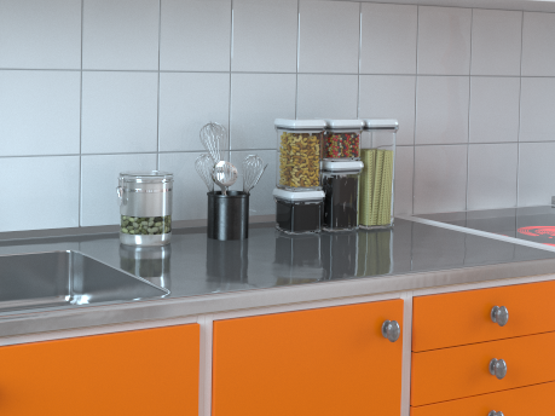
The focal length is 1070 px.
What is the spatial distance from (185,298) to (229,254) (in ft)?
1.31

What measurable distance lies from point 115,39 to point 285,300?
0.81 meters

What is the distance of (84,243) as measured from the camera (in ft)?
7.43

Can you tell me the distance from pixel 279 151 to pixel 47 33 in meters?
0.58

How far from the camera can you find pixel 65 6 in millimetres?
2299

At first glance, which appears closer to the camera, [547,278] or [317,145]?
[547,278]

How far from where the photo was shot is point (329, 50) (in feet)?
8.75

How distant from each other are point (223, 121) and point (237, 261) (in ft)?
1.77

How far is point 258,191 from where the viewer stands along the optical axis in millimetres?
2610

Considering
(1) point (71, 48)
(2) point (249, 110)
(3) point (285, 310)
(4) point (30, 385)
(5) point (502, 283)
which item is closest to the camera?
(4) point (30, 385)

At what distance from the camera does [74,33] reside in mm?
2318

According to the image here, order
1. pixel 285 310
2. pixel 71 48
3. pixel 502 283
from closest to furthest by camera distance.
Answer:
1. pixel 285 310
2. pixel 502 283
3. pixel 71 48

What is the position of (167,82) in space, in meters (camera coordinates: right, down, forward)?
(-0.25, -0.29, 2.45)

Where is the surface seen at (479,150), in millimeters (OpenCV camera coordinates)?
(558, -160, 2965)

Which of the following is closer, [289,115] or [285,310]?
[285,310]

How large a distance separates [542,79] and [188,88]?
1.13 metres

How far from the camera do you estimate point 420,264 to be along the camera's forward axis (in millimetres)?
2114

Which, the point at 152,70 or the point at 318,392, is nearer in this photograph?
the point at 318,392

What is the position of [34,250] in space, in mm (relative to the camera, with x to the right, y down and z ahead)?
(-489, 85, 2169)

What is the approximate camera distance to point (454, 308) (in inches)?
82.3

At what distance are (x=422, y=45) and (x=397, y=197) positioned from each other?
16.1 inches

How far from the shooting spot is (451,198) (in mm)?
2935

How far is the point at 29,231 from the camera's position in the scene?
2.32 meters
